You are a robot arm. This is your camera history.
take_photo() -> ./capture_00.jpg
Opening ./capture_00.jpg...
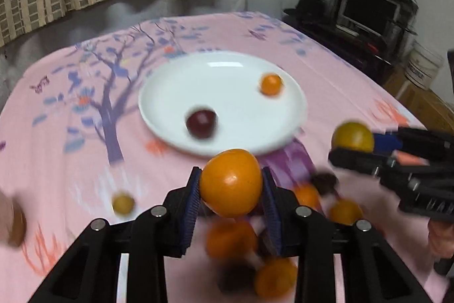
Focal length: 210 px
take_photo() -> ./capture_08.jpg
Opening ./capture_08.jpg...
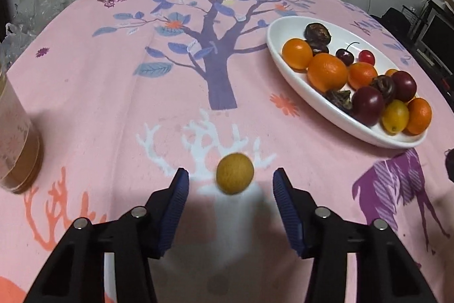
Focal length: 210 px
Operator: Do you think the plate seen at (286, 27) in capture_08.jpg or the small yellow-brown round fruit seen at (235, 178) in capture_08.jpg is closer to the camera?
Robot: The small yellow-brown round fruit.
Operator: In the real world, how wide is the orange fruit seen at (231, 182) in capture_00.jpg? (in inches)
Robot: 1.3 inches.
